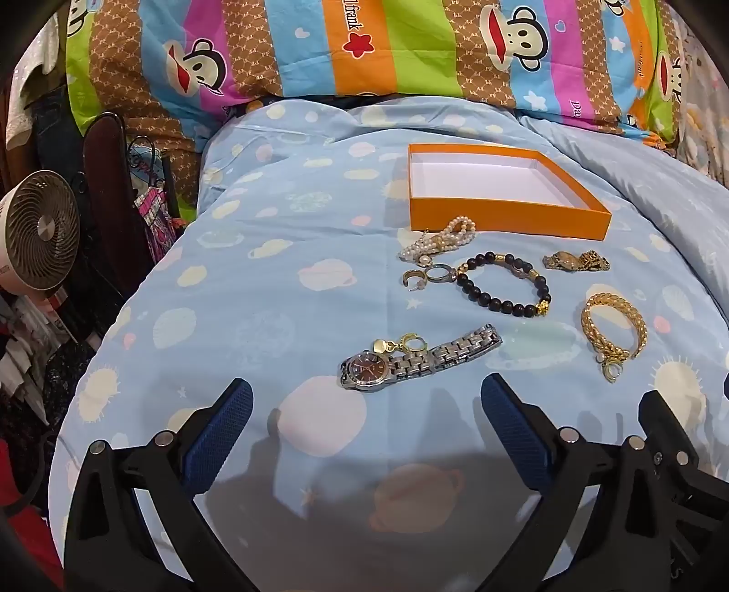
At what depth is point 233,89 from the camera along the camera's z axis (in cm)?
47.8

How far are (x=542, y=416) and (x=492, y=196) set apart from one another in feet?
0.881

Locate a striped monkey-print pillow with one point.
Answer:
(365, 46)

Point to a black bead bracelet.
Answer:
(504, 289)

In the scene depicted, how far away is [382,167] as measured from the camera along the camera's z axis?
37.2 centimetres

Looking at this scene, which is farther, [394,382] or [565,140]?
[565,140]

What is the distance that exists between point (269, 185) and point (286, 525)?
421 mm

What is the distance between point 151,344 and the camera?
18.5 cm

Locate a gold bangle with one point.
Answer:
(615, 330)

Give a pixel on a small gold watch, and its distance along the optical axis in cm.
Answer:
(576,262), 18.0 cm

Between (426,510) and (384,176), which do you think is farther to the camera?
(384,176)

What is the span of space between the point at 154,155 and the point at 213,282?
1.481ft

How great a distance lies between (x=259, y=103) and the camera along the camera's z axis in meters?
0.529

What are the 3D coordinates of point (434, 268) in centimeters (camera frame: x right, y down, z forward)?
(5.2, -2.0, 20.3)

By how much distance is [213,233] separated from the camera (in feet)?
1.000

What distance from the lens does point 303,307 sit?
193 millimetres

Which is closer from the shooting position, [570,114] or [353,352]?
[353,352]

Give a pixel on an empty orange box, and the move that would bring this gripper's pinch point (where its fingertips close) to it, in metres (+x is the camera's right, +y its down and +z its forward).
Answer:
(501, 212), offset (0.117, -0.105, 0.080)

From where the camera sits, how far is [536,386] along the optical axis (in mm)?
124

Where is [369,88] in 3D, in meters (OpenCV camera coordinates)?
(0.012, -0.455, 0.492)

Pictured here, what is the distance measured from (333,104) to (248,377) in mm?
638

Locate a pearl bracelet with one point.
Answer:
[440, 242]

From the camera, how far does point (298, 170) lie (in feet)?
1.369
